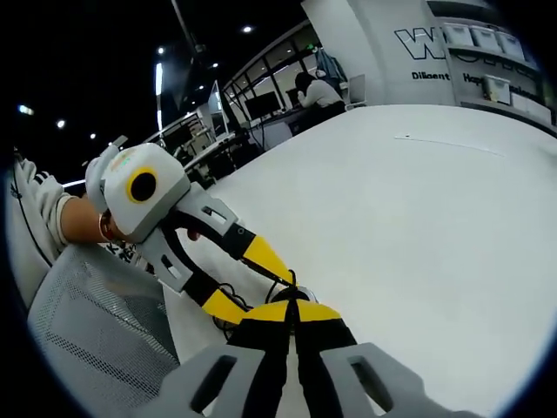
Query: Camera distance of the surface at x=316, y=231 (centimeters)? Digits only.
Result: 22.6
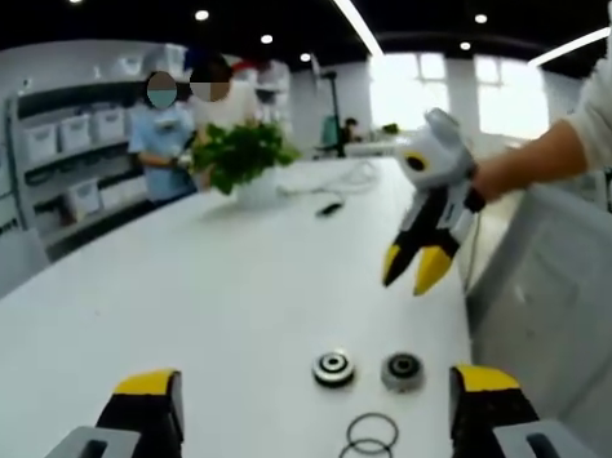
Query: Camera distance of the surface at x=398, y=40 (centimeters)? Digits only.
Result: 410.9
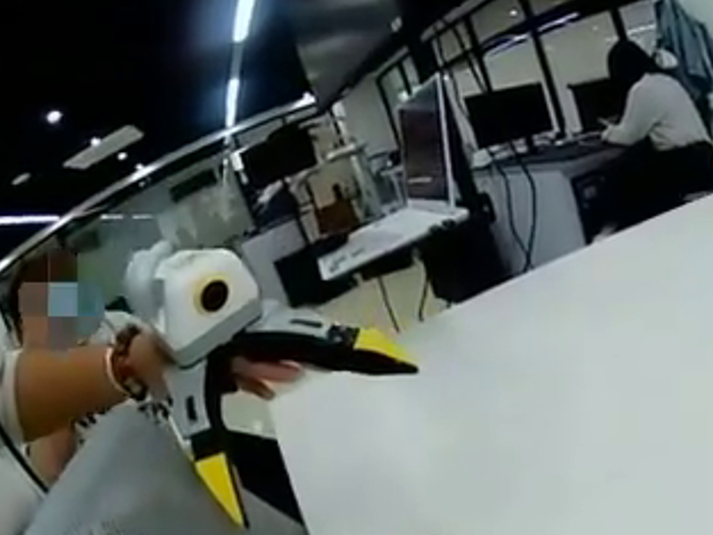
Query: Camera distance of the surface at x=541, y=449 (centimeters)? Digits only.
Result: 35.0
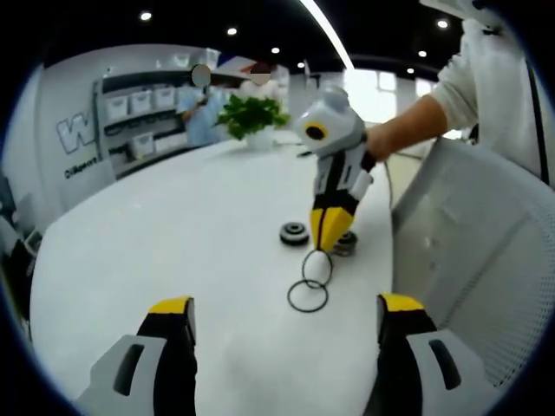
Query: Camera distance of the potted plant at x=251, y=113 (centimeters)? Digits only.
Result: 77.4
